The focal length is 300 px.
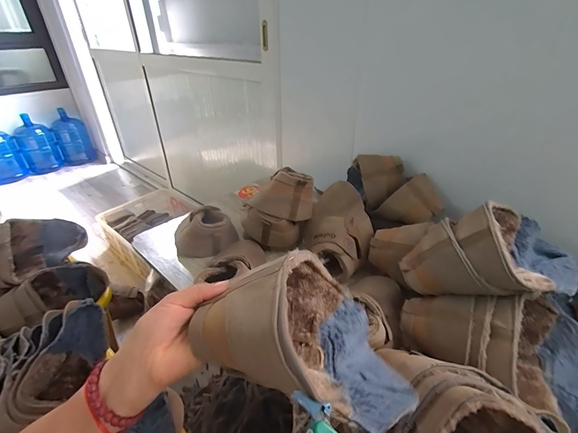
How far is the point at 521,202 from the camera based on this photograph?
0.780 meters

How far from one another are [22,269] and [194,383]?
25.59 inches

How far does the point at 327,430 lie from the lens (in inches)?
8.43

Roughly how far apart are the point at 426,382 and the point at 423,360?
3.5 cm

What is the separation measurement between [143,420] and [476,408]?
574mm

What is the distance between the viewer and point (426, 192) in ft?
2.391

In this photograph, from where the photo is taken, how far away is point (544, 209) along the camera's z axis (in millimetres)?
746

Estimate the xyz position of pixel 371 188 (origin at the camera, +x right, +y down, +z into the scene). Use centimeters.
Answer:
(22.4, -7.6, 80.5)

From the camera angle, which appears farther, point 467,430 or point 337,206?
point 337,206

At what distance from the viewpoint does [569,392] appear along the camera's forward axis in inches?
17.73

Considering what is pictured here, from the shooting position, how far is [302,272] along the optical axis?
0.364 meters

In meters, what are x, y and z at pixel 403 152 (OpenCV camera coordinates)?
(0.407, -0.225, 1.056)

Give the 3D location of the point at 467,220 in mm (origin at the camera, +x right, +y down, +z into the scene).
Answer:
(329, 7, 549)

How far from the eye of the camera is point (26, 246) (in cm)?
87.3

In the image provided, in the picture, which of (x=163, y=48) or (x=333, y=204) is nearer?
(x=333, y=204)

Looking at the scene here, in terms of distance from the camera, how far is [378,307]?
524mm

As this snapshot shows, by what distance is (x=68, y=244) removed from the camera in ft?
2.885

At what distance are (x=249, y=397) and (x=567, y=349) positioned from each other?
2.225 ft

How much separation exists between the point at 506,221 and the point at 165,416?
747mm

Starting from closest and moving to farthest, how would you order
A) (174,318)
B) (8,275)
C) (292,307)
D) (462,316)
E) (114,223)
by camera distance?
(174,318) < (292,307) < (462,316) < (8,275) < (114,223)

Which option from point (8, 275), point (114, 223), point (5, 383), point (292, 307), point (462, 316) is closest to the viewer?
point (292, 307)

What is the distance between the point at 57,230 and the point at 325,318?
3.008 feet

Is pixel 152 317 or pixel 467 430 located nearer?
pixel 152 317
